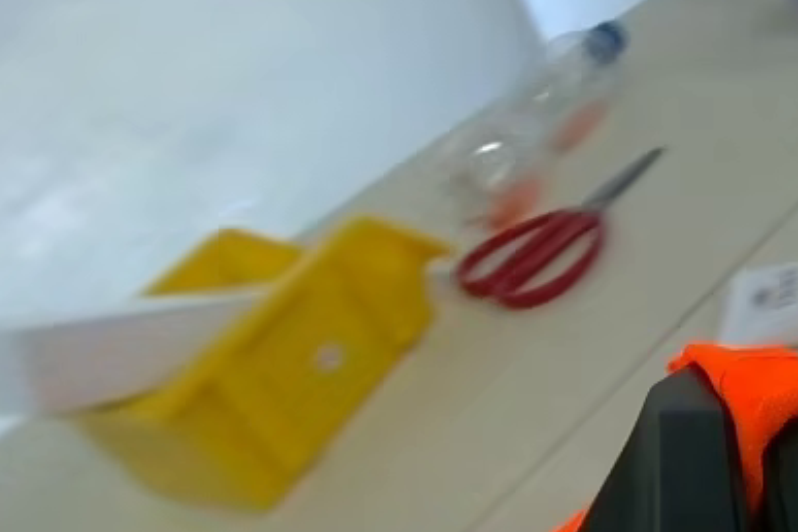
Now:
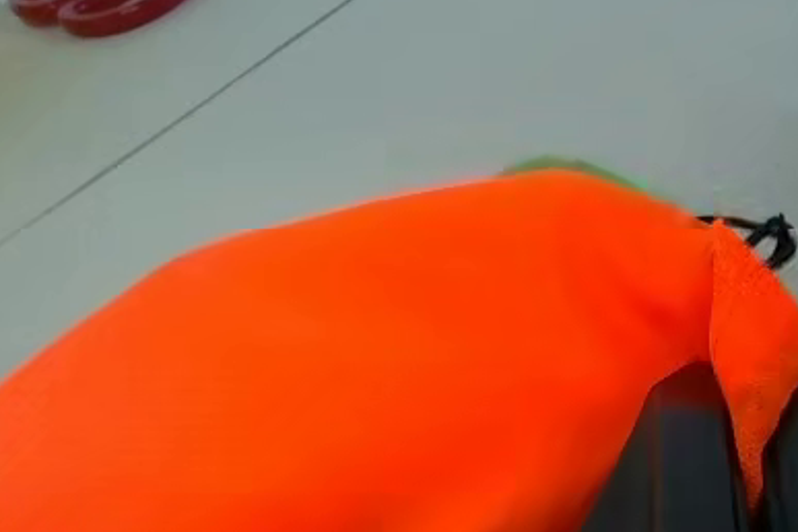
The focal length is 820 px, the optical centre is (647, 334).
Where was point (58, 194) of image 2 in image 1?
[521, 466]
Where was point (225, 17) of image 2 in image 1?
[624, 290]
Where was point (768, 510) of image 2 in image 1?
on the gripper
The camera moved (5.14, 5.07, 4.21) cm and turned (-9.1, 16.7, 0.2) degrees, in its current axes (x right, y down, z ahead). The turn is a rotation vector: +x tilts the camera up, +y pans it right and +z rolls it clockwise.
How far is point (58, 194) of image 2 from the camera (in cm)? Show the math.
Same point in image 1: (521, 466)
Lens distortion: too large to triangulate
Depth by eye ≈ 27.4 cm
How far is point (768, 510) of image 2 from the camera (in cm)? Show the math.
Same point in image 1: it moves with the camera, so can't triangulate
Depth by eye ≈ 6.9 cm
